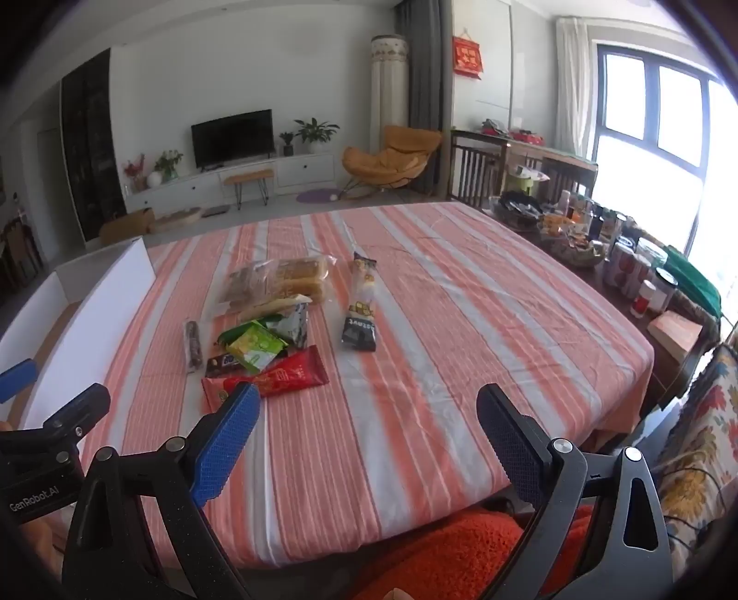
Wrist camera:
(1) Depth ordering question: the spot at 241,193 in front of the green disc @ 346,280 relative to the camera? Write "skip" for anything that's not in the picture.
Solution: skip
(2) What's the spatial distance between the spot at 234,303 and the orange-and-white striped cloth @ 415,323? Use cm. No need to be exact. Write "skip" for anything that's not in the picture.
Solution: Around 26 centimetres
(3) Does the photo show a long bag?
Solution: Yes
